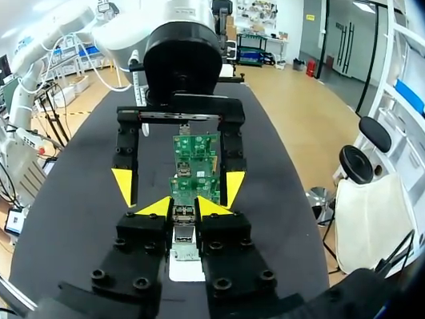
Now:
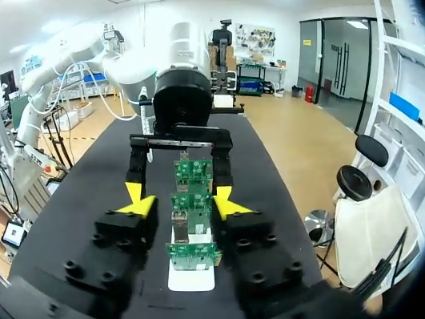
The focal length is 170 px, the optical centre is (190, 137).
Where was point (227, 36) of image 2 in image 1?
[228, 5]
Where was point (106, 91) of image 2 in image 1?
[103, 64]
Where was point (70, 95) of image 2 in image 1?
[66, 71]
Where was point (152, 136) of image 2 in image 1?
[145, 108]
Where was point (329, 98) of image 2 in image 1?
[331, 75]
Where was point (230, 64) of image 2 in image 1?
[230, 33]
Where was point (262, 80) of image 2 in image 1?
[262, 51]
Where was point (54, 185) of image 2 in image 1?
[50, 165]
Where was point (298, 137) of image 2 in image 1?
[299, 110]
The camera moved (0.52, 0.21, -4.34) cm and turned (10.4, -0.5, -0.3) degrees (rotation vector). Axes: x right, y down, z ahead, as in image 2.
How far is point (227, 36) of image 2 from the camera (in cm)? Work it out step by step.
Same point in image 1: (228, 5)
Lens distortion: too large to triangulate
Depth by eye ≈ 207.5 cm
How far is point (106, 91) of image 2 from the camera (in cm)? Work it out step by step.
Same point in image 1: (103, 64)
Lens distortion: too large to triangulate
Depth by eye ≈ 409.3 cm
